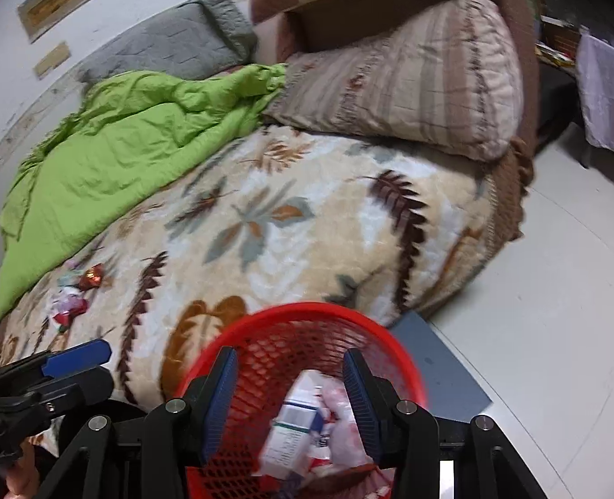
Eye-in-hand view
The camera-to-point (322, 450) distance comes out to twenty centimetres.
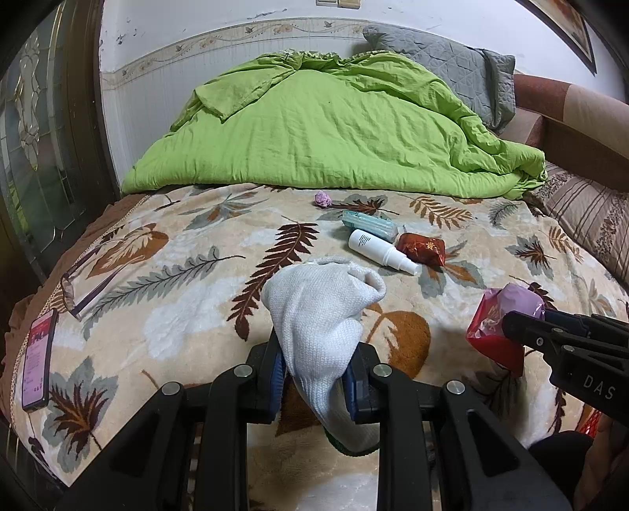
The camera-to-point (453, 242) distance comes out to thirty-four centimetres.
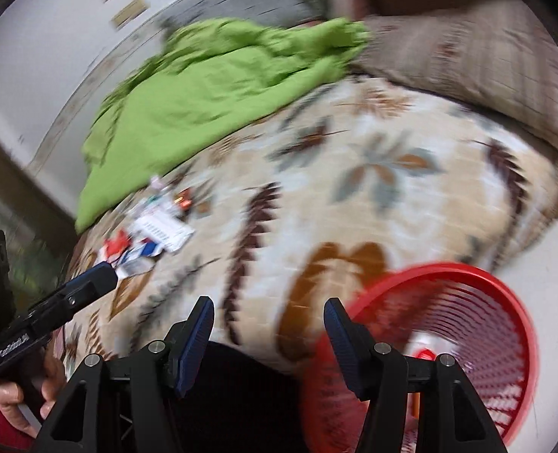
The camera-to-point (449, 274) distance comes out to sixteen centimetres.
